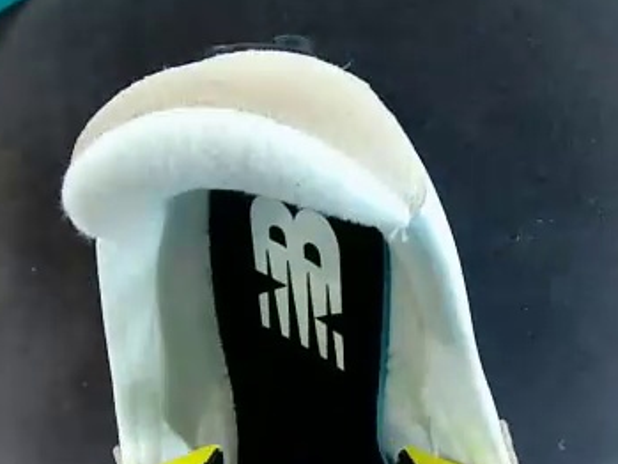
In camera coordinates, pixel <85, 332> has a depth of 171 mm.
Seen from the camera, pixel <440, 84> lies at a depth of 146 mm.
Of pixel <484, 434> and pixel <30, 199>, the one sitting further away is pixel <30, 199>.
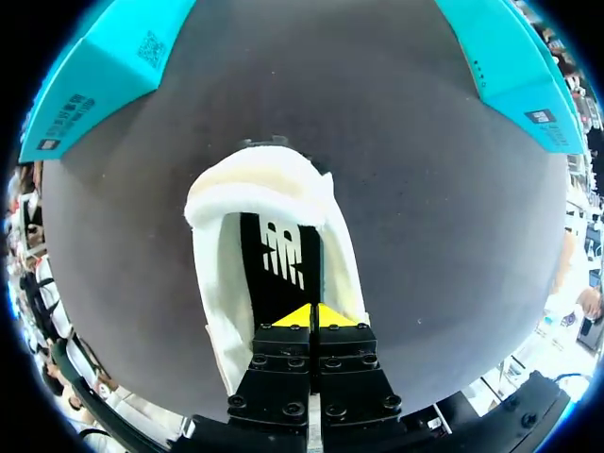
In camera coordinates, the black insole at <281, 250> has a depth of 128 mm.
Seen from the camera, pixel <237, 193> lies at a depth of 65 mm.
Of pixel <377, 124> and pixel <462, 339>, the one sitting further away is pixel <462, 339>.
